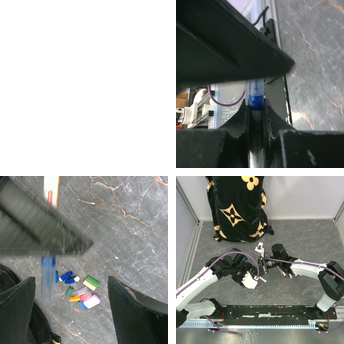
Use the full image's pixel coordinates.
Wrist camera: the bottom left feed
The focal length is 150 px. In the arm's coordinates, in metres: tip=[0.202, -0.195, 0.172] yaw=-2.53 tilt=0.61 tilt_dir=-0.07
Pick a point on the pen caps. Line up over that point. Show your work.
Pen caps: at (81, 293)
Where the gripper would land: (114, 231)
Gap right in the image ≈ -0.057 m
Gap up in the image ≈ -0.161 m
Image right, in the arm's axes = (cos(yaw), sin(yaw)) = (cos(-2.53), sin(-2.53)) = (-0.819, -0.574)
Image up, in the arm's axes = (-sin(yaw), cos(yaw)) = (0.574, -0.819)
Move = gap right × image right + gap up × image up = -0.057 × (-0.819, -0.574) + (-0.161) × (0.574, -0.819) = (-0.046, 0.165) m
Target = tip + move = (0.202, -0.195) + (-0.046, 0.165) = (0.156, -0.030) m
Distance to move = √((-0.046)² + 0.165²) = 0.171 m
Lined up before the move (within 0.02 m)? 0.171 ≥ 0.02, so no
